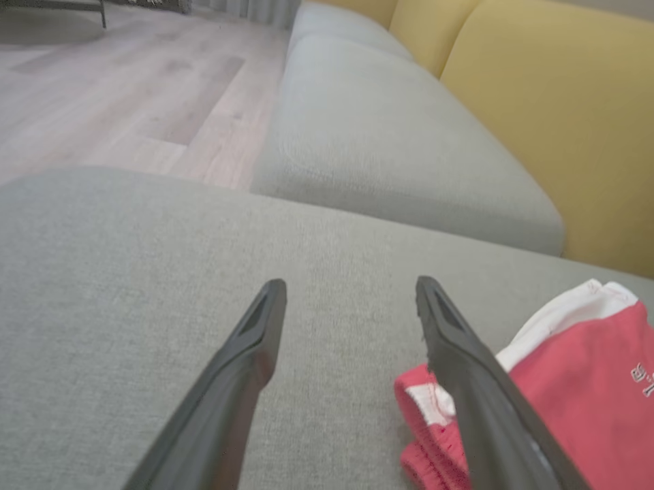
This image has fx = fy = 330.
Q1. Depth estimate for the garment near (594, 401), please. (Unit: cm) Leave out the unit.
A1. 19.3

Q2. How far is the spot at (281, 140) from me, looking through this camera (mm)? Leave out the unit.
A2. 557

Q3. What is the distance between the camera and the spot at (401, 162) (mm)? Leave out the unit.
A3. 538

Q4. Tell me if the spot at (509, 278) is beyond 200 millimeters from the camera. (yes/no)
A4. Yes.

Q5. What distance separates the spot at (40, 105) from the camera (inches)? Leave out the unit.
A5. 43.2

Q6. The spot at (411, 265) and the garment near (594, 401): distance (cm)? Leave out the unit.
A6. 16.5

